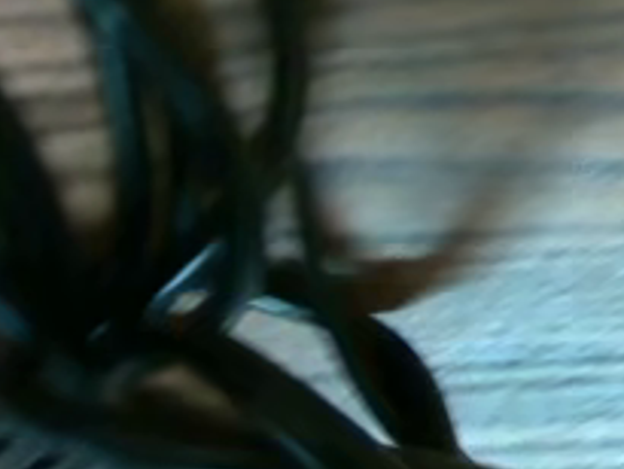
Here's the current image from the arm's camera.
Depth of the spot at 59,22 from the viewer in m?

0.131

Depth of the spot at 159,315 from the viewer in m?

0.145

Depth of the spot at 1,263 from the viewer in m?

0.148

Depth of the spot at 19,25 from the viewer in m?

0.132

Depth of the spot at 491,260 from the viewer in m?

0.134

Depth of the spot at 19,251 from the viewer in m?

0.146

So how far is the spot at 19,25 from the spot at 491,260 in m?

0.066

